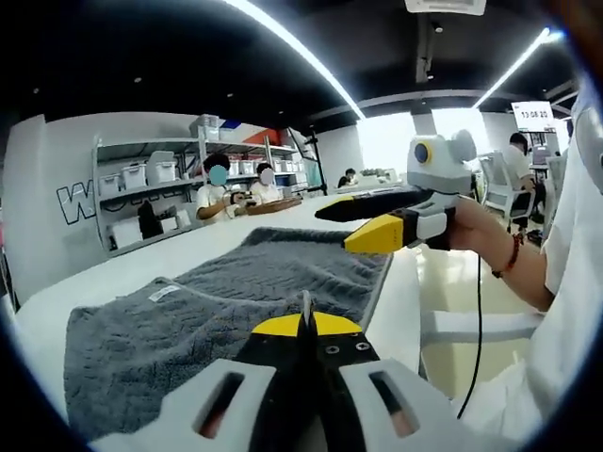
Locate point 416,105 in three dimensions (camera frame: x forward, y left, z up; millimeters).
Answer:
(4174, -3140, 3344)

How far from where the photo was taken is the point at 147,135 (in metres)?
2.007

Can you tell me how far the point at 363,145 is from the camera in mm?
5224

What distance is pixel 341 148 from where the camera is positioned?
17.848 ft

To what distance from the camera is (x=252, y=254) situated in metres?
0.384

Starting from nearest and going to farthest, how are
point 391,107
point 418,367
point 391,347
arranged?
point 418,367 < point 391,347 < point 391,107

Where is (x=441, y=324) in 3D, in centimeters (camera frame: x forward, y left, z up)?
(22.3, -20.9, -15.1)

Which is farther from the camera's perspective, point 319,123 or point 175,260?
point 319,123

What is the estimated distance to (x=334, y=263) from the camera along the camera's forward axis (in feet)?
0.904

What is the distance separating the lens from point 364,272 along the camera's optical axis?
0.227 m

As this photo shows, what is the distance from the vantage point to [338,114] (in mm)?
4914

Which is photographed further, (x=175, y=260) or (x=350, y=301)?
(x=175, y=260)

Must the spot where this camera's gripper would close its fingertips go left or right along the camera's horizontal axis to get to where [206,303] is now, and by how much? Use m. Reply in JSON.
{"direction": "left", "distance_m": 0.112}

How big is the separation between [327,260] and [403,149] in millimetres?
5762

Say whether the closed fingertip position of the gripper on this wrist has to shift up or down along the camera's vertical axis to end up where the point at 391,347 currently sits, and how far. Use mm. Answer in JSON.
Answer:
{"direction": "down", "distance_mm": 39}

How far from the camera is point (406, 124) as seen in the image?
4.638 metres

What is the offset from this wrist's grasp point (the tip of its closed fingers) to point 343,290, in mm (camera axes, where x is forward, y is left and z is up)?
(72, -43, -17)

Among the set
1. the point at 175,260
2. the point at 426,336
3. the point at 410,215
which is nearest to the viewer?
the point at 410,215

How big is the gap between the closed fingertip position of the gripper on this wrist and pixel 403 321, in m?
0.093

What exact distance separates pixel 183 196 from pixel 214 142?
95.2 centimetres

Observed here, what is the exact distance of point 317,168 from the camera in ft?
6.963

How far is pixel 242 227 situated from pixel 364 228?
2.447ft

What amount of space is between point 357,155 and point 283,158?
86.25 inches

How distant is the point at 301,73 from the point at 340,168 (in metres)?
3.180

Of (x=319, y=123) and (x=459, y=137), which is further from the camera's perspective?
(x=319, y=123)

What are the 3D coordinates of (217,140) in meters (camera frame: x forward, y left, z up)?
(2.567, 1.298, 1.258)

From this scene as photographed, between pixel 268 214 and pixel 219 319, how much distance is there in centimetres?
105.1
